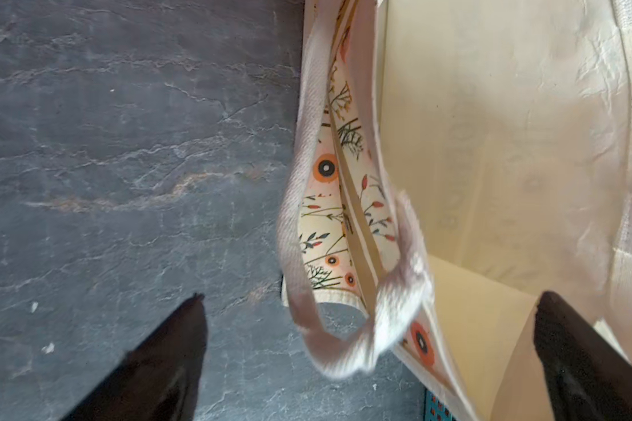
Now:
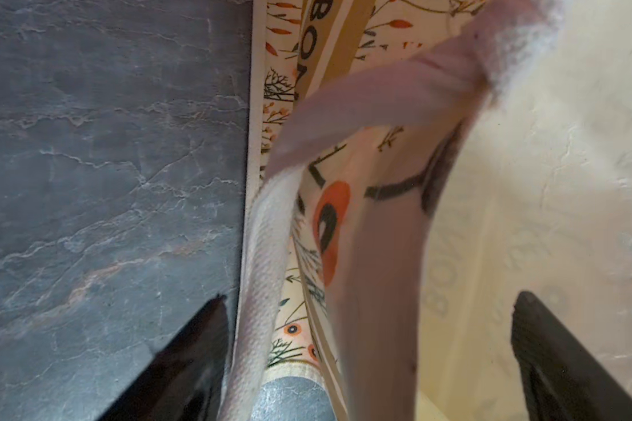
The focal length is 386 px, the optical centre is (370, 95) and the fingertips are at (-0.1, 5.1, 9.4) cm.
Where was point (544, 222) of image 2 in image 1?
[529, 138]
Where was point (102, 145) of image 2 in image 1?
[202, 86]
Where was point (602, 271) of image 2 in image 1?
[571, 159]
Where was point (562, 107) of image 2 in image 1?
[533, 48]
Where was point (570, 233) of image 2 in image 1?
[547, 140]
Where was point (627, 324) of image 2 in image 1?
[590, 188]
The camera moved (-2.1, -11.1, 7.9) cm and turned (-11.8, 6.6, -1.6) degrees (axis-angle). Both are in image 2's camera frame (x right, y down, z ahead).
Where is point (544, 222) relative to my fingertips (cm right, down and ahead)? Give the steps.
Match in image 1: (529, 138)
Lens distortion: small
Corrected for the turn = (529, 138) rotated by (11.8, -6.6, 1.6) degrees = (479, 62)
Disparity in y = 62 − 222 = -160 px
Pixels from centre = 62 − 95 = -33 px
Depth = (focal length × move down − pixels from centre × move ahead) / disparity = (386 × (-11.1) − (-33) × 7.9) / (-160) = (-4284.6 − (-260.7)) / (-160) = -4023.9 / (-160) = 25.1 cm
Right of the camera ≈ 11.4 cm
Down from the camera ≈ 7.7 cm
Offset = (right, down, depth) − fingertips = (11.4, 7.7, 25.1) − (-0.1, 5.1, 9.4) = (11.5, 2.6, 15.7) cm
Between the fingers? no
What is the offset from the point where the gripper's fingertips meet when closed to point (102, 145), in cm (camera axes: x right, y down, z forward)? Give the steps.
Match in image 1: (202, 86)
Lens distortion: small
Corrected for the turn = (202, 86) rotated by (11.8, -6.6, 1.6) degrees = (142, -4)
Disparity in y = -4 − 145 = -149 px
Pixels from centre = -4 − 95 = -99 px
Depth = (focal length × move down − pixels from centre × move ahead) / disparity = (386 × (-11.1) − (-99) × 7.9) / (-149) = (-4284.6 − (-782.1)) / (-149) = -3502.5 / (-149) = 23.5 cm
Right of the camera = (x − centre x) × depth / focal length = (102 − 370) × 23.5 / 386 = -16.3 cm
Down from the camera = (y − centre y) × depth / focal length = (145 − 95) × 23.5 / 386 = 3.0 cm
Offset = (right, down, depth) − fingertips = (-16.3, 3.0, 23.5) − (-0.1, 5.1, 9.4) = (-16.2, -2.1, 14.1) cm
Between the fingers? no
